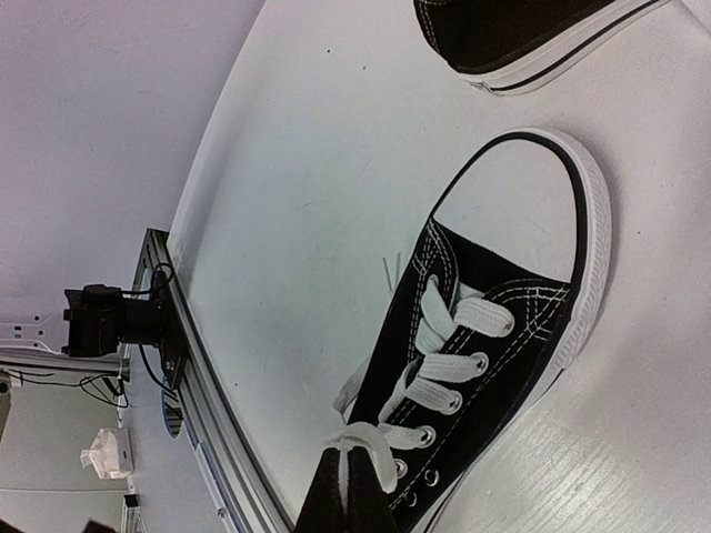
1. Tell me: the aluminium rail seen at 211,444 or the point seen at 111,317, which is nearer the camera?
the aluminium rail
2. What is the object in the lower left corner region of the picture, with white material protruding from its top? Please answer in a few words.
A box of tissues
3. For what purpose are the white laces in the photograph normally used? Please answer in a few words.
Fastening a shoe
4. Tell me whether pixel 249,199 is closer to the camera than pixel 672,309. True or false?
false
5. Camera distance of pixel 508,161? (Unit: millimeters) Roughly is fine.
132 millimeters
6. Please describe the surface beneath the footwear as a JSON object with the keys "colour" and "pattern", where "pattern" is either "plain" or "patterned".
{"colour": "white", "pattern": "plain"}
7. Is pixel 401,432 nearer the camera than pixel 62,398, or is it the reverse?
pixel 401,432
